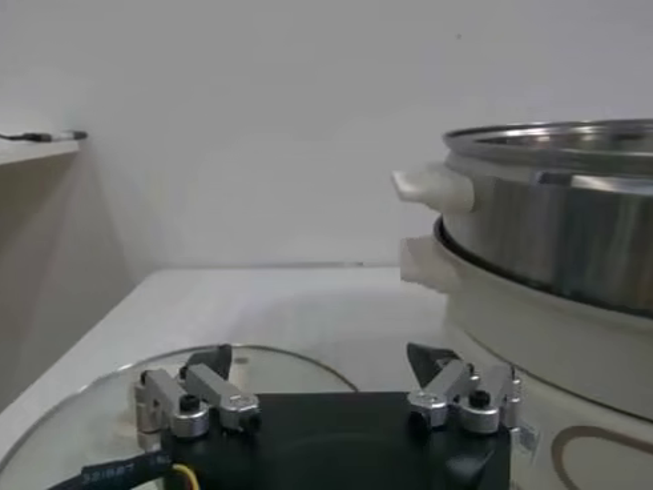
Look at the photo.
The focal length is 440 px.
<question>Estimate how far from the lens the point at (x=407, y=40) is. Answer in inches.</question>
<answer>roughly 23.9 inches</answer>
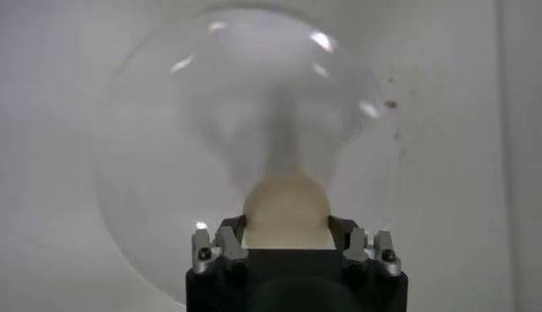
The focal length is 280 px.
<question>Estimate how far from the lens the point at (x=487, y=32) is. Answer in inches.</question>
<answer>roughly 14.0 inches</answer>
